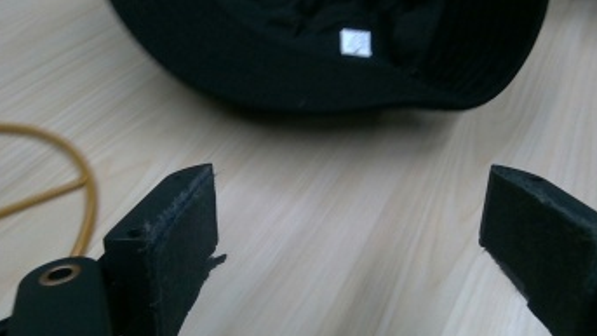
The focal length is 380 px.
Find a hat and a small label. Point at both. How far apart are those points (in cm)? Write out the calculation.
Hat: pixel (307, 33), depth ≈ 27.1 cm
Small label: pixel (354, 37), depth ≈ 27.5 cm
Gap in the image plane ≈ 3.4 cm
Depth gap = 27.5 - 27.1 = 0.4 cm
Total distance = sqrt(gap in the image plane^2 + depth gap^2) = sqrt(3.4^2 + 0.4^2) = 3.4 cm
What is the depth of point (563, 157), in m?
0.23
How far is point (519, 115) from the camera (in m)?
0.25
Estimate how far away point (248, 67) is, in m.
0.21
